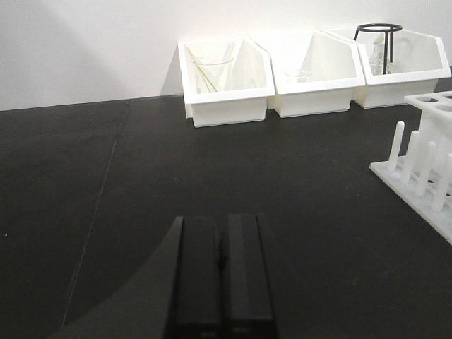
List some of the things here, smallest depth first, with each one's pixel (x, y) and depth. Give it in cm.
black ring stand: [388, 29]; 62.6 cm
white plastic bin: [419, 60]; 66.4 cm
clear plastic bottle: [376, 59]; 68.1 cm
white plastic bin: [226, 81]; 75.8 cm
white plastic bin: [315, 72]; 76.5 cm
clear plastic cup: [296, 75]; 80.0 cm

